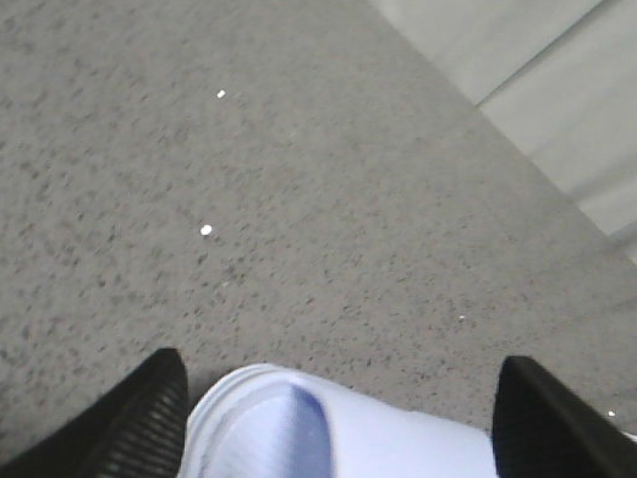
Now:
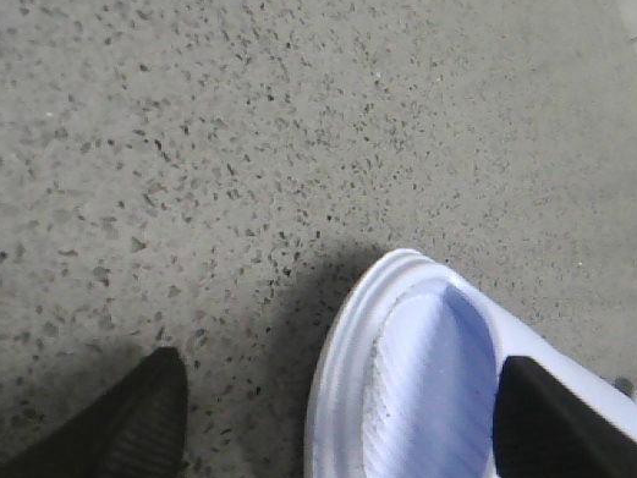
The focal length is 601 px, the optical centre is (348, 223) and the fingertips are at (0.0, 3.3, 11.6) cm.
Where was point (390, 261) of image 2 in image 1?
[225, 382]
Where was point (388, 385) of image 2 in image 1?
out of view
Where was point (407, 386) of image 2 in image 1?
out of view
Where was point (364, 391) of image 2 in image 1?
out of view
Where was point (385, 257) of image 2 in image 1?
[221, 380]
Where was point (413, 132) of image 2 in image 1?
[253, 263]
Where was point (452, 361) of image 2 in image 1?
[322, 445]
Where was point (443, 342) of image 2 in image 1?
[307, 432]
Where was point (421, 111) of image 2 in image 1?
[257, 244]
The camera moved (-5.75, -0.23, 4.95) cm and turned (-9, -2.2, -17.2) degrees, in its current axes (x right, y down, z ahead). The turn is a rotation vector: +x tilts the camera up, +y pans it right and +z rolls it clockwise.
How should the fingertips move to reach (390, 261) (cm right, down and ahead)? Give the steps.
In image 1: (225, 382)
Lens distortion: small
Corrected for the turn = (225, 382) rotated by (9, 2.2, 17.2) degrees = (225, 246)
Disparity in x = 225 - 390 = -165 px
Pixels from centre = 225 - 348 = -123 px
Depth = (focal length × move right - pixels from centre × move ahead) / disparity = (601 × (-5.75) - (-123) × 4.95) / (-165) = (-3455.75 - (-608.85)) / (-165) = -2846.9 / (-165) = 17.3 cm
Right of the camera = (x - centre x) × depth / focal length = (390 - 348) × 17.3 / 601 = 1.2 cm
Down from the camera = (y - centre y) × depth / focal length = (261 - 223) × 17.3 / 601 = 1.1 cm
From the fingertips = (right, down, depth) - fingertips = (1.2, 1.1, 17.3) - (0.0, 3.3, 11.6) = (1.2, -2.2, 5.7) cm
Is that point where the fingertips would close? no
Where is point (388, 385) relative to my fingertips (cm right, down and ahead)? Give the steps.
In image 1: out of view, so can't triangulate
Estimated depth ≈ 16.9 cm
Right of the camera = (x - centre x) × depth / focal length = (388 - 348) × 16.9 / 601 = 1.1 cm
Down from the camera = (y - centre y) × depth / focal length = (385 - 223) × 16.9 / 601 = 4.6 cm
From the fingertips = (right, down, depth) - fingertips = (1.1, 4.6, 16.9) - (0.0, 3.3, 11.6) = (1.1, 1.3, 5.3) cm
Is that point where the fingertips would close? no
